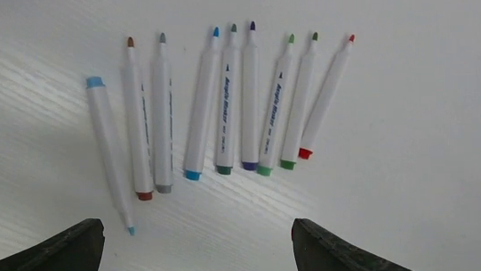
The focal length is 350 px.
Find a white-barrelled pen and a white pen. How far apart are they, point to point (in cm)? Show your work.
White-barrelled pen: pixel (230, 56), depth ~ 25.7 cm
White pen: pixel (327, 93), depth ~ 29.1 cm
Offset across the image ~ 8.5 cm
Depth offset = 29.1 - 25.7 = 3.4 cm
Straight-line distance = sqrt(offset across the image**2 + depth offset**2) = sqrt(8.5**2 + 3.4**2) = 9.2 cm
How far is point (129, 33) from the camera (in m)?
0.235
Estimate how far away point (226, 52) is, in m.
0.257
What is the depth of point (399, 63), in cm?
31.6
